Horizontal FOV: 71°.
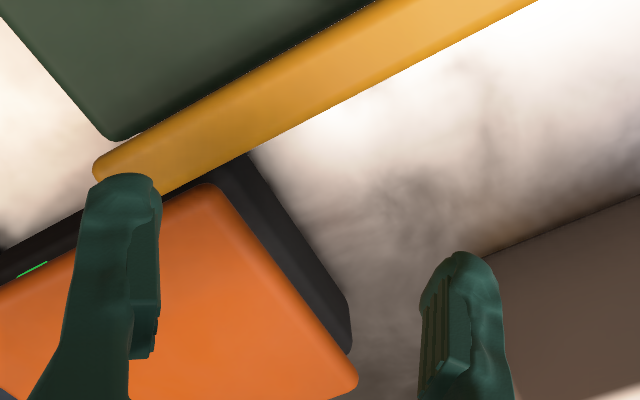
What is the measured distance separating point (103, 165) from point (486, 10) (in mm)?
116

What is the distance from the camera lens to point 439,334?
0.100 m

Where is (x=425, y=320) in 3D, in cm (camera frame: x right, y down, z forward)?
(2.8, 3.1, 11.8)

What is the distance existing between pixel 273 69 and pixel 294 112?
0.013 m

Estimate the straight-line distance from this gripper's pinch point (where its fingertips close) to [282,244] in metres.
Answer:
0.086

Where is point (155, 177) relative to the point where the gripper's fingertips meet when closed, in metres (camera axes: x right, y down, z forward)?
(-0.045, -0.019, 0.014)

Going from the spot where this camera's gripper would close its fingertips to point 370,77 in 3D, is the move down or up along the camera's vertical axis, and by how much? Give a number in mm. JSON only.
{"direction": "up", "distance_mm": 46}

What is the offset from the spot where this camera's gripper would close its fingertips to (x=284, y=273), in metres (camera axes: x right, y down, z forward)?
(-0.011, 0.021, 0.085)

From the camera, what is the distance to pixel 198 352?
20.3cm

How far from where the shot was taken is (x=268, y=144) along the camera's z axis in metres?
0.221

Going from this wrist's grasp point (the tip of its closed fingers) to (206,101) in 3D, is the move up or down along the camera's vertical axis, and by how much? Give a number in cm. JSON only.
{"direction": "up", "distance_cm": 4.0}

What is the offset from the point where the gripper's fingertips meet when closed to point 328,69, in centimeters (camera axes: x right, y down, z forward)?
(0.7, -4.8, -0.1)

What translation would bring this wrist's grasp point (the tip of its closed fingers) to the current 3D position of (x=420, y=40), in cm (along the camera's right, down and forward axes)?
(3.1, -5.4, -0.4)

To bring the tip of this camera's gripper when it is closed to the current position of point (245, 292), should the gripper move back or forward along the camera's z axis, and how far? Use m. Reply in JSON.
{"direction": "forward", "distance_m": 0.063}

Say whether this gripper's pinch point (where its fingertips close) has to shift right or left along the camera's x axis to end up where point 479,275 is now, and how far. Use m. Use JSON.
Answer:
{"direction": "right", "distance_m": 0.045}

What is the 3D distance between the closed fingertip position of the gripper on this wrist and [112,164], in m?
0.063

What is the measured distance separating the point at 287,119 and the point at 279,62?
0.052ft

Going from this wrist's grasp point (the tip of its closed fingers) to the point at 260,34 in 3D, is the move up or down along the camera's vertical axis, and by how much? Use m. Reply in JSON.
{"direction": "up", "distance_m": 0.065}

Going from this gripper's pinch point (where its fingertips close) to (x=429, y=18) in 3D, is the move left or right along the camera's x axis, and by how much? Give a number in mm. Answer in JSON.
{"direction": "right", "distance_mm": 33}

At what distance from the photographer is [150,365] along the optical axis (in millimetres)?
207
